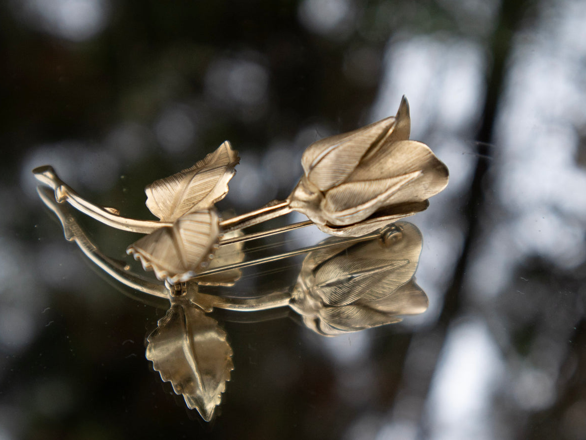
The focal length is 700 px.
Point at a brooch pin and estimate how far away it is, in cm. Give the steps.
Position in the image: (323, 196)
Endpoints: (59, 201), (443, 164)
Apparent size = √((443 - 59)² + (201 - 164)²) = 386 px
Physical size ≈ 5.3 cm
Distance from the camera = focal length · physical size / apparent size = 700 · 5.3 / 386 = 9.6 cm
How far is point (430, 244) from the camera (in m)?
0.111
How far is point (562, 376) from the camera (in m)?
0.096
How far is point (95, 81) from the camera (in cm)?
14.1
